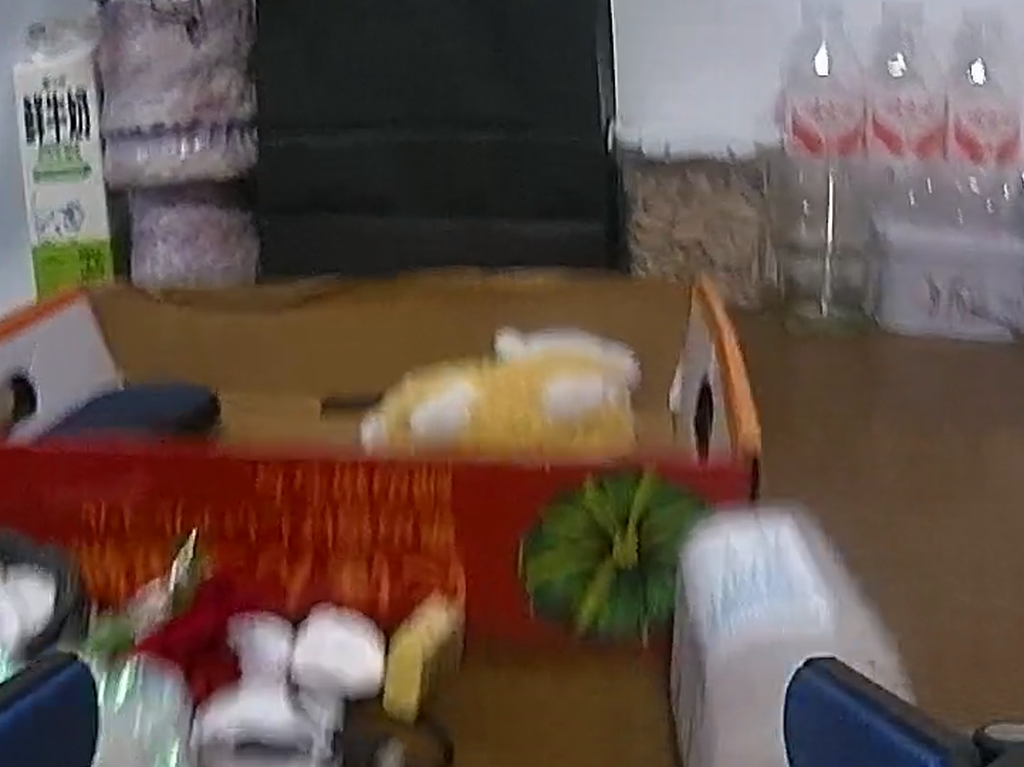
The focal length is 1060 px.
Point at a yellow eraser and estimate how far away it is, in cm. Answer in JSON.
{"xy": [423, 646], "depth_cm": 29.8}
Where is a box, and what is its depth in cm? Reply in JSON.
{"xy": [304, 519], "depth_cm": 32.1}
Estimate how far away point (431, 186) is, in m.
0.741
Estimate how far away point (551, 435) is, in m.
0.405
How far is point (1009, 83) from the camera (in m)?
0.688
